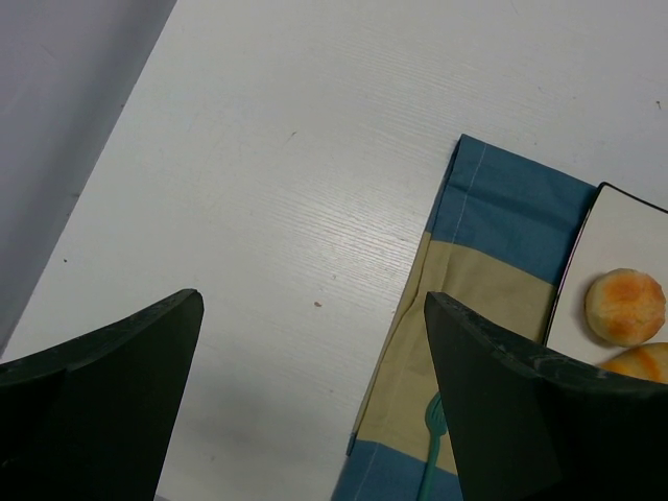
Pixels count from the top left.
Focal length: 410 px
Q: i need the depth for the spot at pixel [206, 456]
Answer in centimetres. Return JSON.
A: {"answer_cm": 36.6}
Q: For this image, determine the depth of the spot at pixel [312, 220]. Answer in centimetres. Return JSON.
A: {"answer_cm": 39.7}
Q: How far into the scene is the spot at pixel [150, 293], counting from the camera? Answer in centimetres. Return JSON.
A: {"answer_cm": 38.5}
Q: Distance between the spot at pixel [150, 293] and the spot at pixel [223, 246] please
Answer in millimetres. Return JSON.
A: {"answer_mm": 81}
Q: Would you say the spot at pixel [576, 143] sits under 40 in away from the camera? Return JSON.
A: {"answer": true}
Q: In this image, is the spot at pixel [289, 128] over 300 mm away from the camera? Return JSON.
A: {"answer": true}
